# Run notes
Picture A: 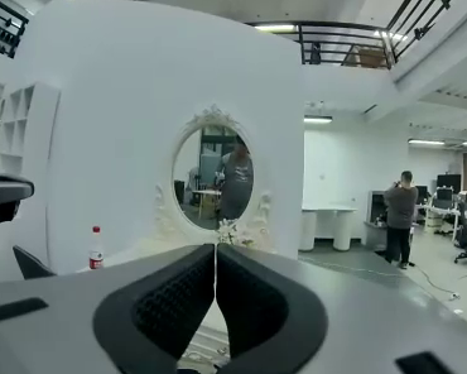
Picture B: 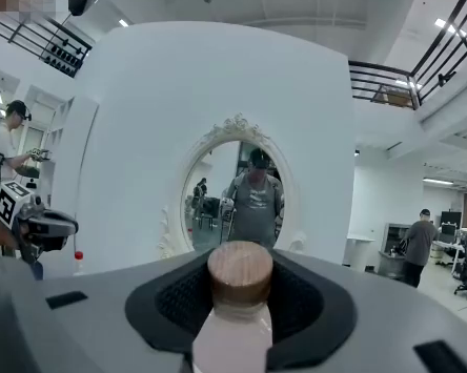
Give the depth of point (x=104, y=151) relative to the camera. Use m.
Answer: 0.81
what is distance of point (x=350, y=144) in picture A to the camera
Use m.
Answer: 3.19
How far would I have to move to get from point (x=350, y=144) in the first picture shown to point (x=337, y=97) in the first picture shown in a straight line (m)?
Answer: 1.22
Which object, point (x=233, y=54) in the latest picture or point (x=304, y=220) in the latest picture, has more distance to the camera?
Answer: point (x=233, y=54) in the latest picture
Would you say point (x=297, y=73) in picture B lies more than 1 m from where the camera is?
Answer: no
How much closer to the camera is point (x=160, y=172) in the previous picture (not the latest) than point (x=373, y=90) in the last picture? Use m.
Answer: 0.68
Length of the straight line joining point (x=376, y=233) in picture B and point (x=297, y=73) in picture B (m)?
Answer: 3.34
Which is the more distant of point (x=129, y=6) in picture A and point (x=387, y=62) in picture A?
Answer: point (x=387, y=62) in picture A
